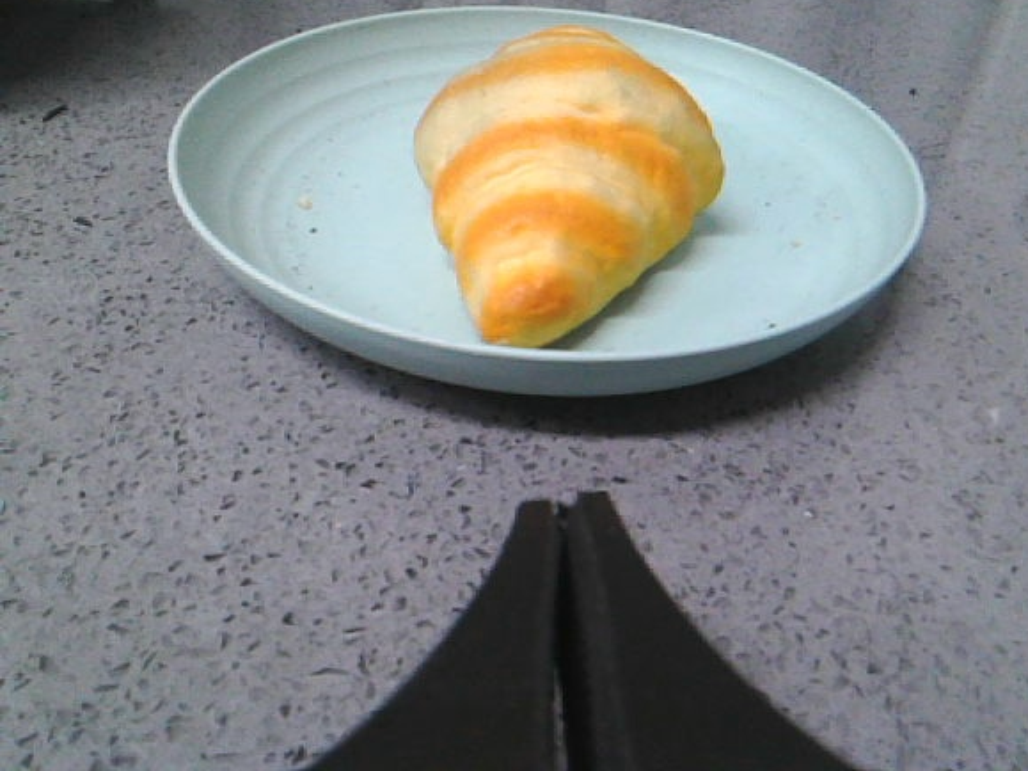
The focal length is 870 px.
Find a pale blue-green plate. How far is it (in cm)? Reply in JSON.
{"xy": [267, 185], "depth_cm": 25.1}
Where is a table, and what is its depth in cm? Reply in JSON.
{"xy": [996, 503], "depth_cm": 18.4}
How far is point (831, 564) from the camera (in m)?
0.168
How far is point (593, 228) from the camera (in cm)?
20.3
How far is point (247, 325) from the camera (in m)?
0.211
